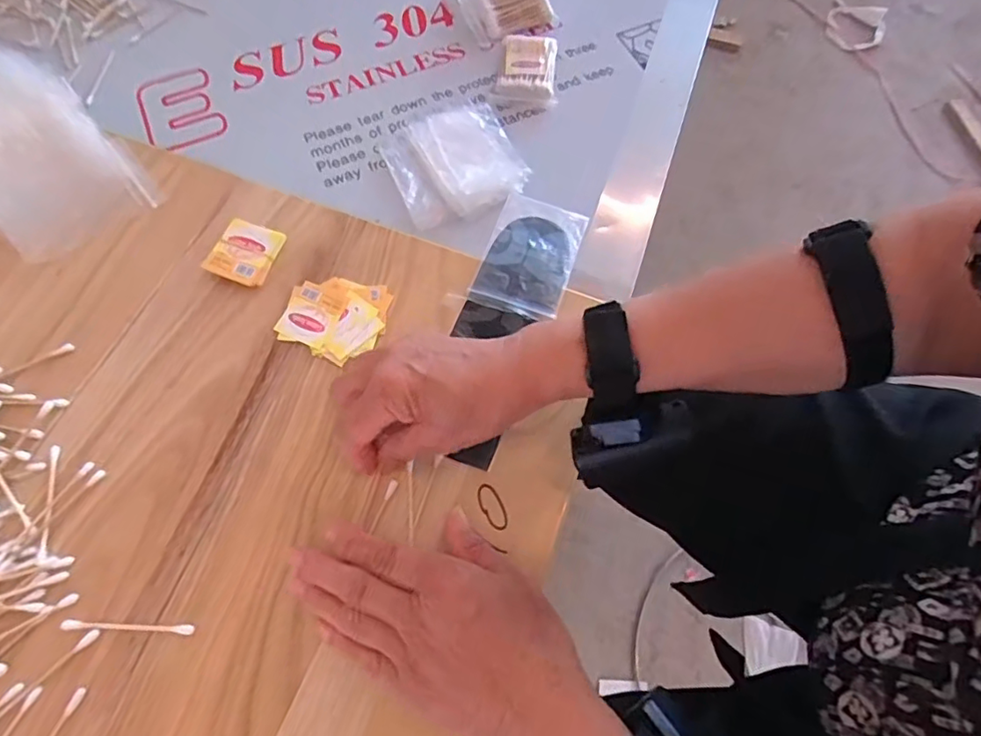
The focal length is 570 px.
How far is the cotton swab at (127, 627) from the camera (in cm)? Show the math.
Edges: (60, 626), (195, 631)
Physical size: about 7.5 cm
Size in the image = sqrt((195 - 60)^2 + (631 - 626)^2) = 135 px
Distance from the camera = focal length * physical size / size in the image = 570 * 7.5 / 135 = 31.7 cm
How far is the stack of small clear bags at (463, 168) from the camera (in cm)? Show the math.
Edges: (397, 190), (508, 137)
Physical size: about 11.2 cm
Size in the image = sqrt((508 - 397)^2 + (190 - 137)^2) = 123 px
Distance from the camera = focal length * physical size / size in the image = 570 * 11.2 / 123 = 51.9 cm
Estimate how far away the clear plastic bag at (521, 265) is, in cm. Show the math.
Edges: (546, 203), (505, 313)
Physical size: about 8.8 cm
Size in the image = sqrt((546 - 505)^2 + (313 - 203)^2) = 117 px
Distance from the camera = focal length * physical size / size in the image = 570 * 8.8 / 117 = 42.9 cm
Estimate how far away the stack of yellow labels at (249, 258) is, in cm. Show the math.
Edges: (260, 226), (230, 282)
Physical size: about 4.7 cm
Size in the image = sqrt((260 - 230)^2 + (282 - 226)^2) = 64 px
Distance from the camera = focal length * physical size / size in the image = 570 * 4.7 / 64 = 41.9 cm
